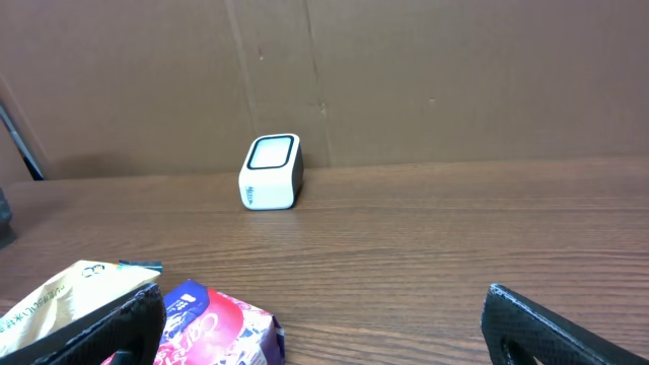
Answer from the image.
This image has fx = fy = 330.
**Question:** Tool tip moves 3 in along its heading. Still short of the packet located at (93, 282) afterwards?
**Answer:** Yes.

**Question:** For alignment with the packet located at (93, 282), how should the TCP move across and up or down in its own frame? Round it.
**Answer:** Left 24 cm and down 17 cm.

